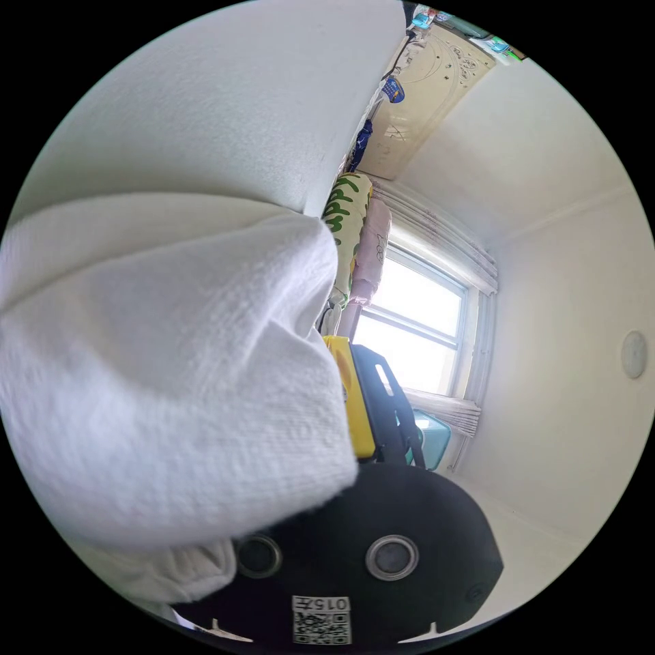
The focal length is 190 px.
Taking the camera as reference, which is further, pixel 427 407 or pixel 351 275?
pixel 427 407

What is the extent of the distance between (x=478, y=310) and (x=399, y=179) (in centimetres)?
257.2

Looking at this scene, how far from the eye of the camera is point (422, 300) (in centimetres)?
287.7

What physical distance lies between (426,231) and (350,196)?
1615mm

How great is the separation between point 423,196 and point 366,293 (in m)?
2.421

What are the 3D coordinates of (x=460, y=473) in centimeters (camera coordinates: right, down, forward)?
(226.6, 240.9, 232.2)

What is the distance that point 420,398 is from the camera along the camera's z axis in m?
2.237

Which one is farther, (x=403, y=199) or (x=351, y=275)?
(x=403, y=199)

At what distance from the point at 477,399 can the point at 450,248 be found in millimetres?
2502

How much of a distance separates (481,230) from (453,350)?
7.610 ft

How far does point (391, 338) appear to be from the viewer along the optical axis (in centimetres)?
272.0

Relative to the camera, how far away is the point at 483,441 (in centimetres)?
222.1

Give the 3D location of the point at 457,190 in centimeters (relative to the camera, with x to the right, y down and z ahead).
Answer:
(199.0, -224.6, 208.8)

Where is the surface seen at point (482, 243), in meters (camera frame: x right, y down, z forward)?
(2.926, -1.748, 2.758)

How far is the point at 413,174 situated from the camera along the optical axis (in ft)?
7.047

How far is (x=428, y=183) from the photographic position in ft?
7.268

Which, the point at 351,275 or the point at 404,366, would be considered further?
the point at 404,366

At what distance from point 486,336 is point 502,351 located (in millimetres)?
423

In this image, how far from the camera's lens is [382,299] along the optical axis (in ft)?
8.879

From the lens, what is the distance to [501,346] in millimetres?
2476

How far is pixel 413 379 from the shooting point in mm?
2770
